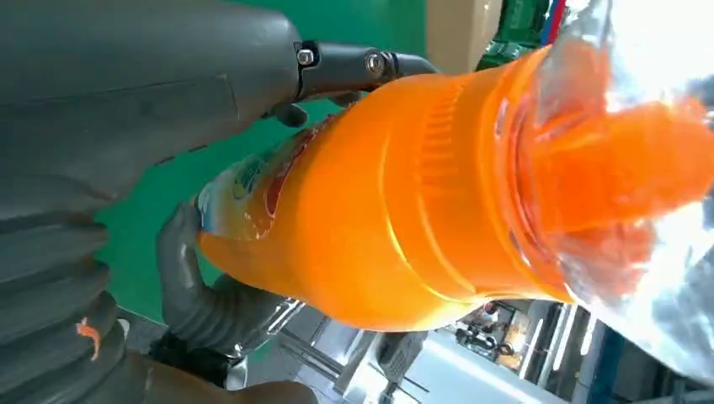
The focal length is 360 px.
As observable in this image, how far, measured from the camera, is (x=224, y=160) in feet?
1.51
